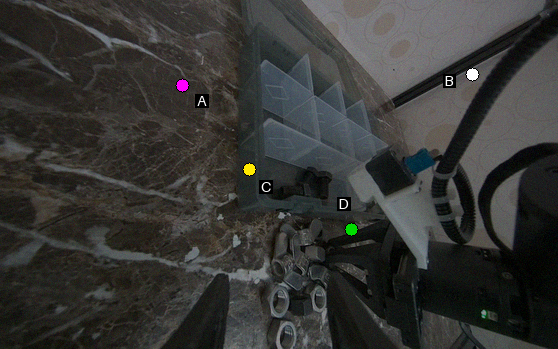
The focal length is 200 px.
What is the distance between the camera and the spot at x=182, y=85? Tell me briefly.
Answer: Looks like 192 millimetres.
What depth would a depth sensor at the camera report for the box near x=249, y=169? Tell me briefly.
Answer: Roughly 175 millimetres.
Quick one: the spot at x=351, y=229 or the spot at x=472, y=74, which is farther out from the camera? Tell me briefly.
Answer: The spot at x=472, y=74 is further.
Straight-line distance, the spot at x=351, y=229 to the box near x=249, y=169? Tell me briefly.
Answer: That's roughly 214 millimetres.
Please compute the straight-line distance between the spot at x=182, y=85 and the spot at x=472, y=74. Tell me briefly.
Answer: Around 914 millimetres.
